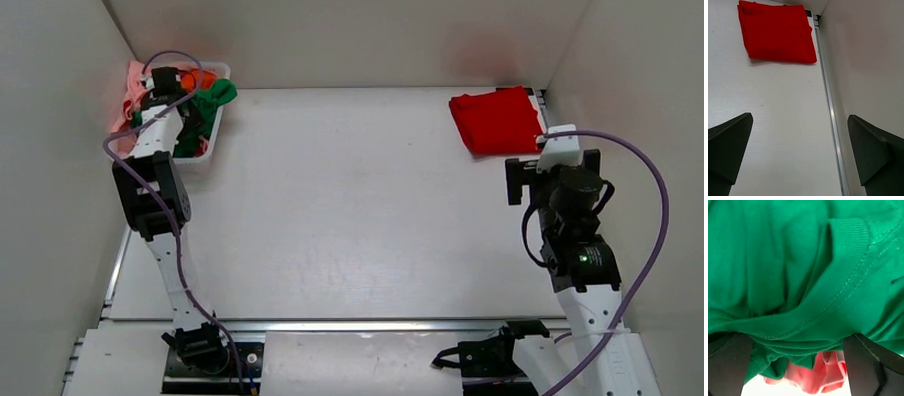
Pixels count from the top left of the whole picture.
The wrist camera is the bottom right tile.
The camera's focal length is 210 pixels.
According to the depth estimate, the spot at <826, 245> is 115 millimeters from the camera.
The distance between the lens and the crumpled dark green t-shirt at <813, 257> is 117 millimeters.
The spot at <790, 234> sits 115 millimeters from the camera.
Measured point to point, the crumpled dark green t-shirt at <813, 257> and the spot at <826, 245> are 9 millimeters apart.
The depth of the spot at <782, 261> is 119 millimeters.
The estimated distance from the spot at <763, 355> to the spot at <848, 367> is 56 millimeters.
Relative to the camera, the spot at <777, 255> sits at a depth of 119 millimeters.
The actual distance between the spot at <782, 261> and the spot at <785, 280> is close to 11 millimeters.
